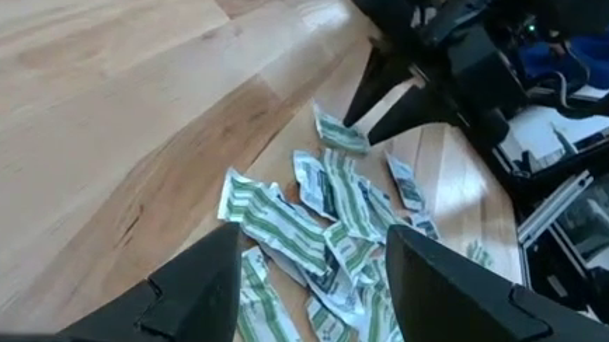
Are the camera and the surface at 466,35 separated by more than 600 millimetres?
Answer:
No
Which one is more in the foreground, the surface at 7,32 or the surface at 139,34?
Answer:
The surface at 7,32
In this picture, how far from the camera is the surface at 404,114 (mm)?
Answer:
412 millimetres
Which is the closer of the two, the surface at 145,295 or the surface at 119,56?
Answer:
The surface at 145,295
